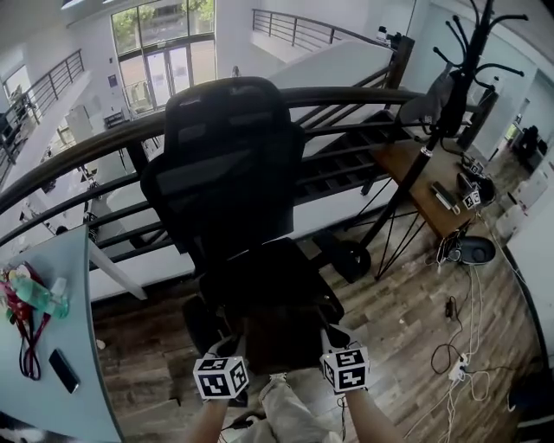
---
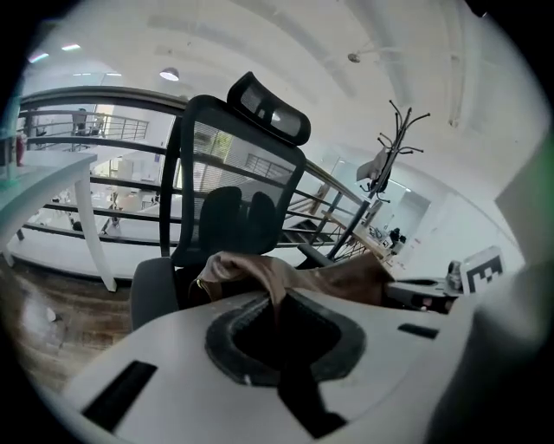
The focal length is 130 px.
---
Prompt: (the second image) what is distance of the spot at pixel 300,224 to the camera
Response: 118 inches

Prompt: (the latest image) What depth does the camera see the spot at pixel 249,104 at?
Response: 13 inches

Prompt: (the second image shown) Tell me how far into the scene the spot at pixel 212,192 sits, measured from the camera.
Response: 14 inches

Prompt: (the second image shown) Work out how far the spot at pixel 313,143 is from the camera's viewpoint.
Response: 133 inches

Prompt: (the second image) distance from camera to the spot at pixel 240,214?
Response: 18 inches

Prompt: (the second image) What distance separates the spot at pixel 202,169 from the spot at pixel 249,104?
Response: 10 inches

